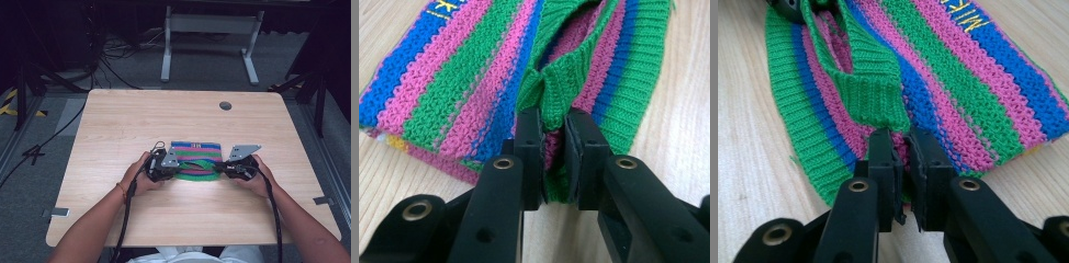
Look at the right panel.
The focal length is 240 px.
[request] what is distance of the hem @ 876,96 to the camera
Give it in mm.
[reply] 99 mm.
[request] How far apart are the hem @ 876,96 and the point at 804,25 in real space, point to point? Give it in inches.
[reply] 3.5 in.
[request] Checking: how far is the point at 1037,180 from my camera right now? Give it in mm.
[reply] 125 mm.
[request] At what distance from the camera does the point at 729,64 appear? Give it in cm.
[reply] 13.6 cm.
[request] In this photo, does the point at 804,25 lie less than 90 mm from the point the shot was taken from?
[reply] No.
